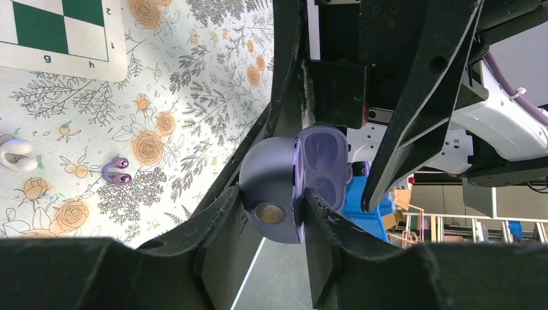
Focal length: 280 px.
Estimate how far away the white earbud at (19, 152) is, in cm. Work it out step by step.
Actual size ~ 2.6 cm
Endpoints: (19, 139), (19, 170)
Size in the image = 170 - 139 = 31 px
Depth = focal length * actual size / size in the image = 280 * 2.6 / 31 = 23.5 cm
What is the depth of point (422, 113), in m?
0.165
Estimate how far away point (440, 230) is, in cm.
390.3
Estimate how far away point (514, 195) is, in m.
3.726
